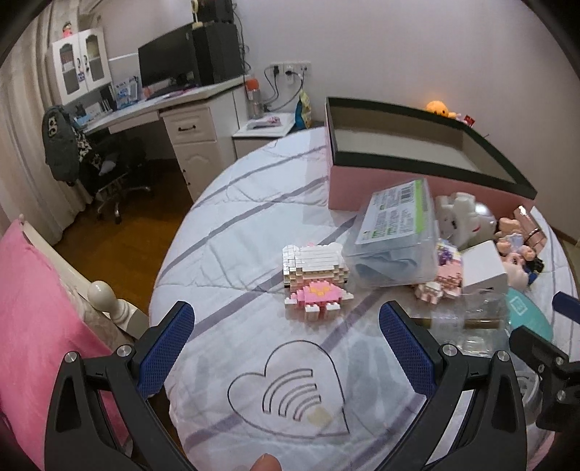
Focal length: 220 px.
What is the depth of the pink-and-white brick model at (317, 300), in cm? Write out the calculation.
Physical size: about 2.7 cm
Endpoints: (305, 320), (329, 282)
Apparent size = sqrt((329 - 305)^2 + (320 - 282)^2) = 45 px
Depth = focal length * physical size / apparent size = 220 * 2.7 / 45 = 13.2 cm
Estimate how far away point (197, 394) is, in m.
0.101
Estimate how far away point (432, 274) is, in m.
0.117
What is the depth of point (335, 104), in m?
0.327
